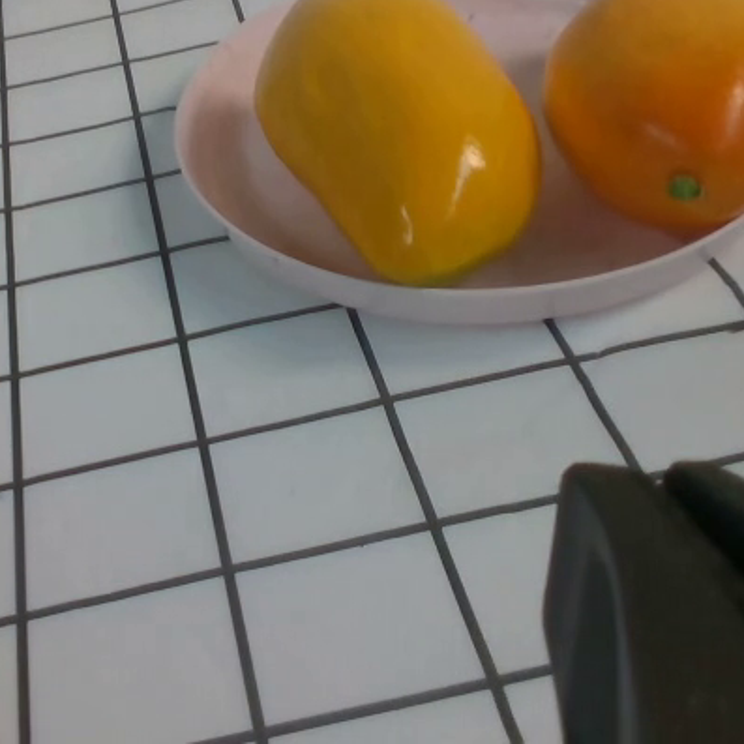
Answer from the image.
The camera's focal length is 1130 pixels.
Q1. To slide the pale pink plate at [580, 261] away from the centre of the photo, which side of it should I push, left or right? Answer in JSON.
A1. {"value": "left"}

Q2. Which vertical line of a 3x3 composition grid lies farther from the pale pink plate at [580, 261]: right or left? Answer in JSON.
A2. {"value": "left"}

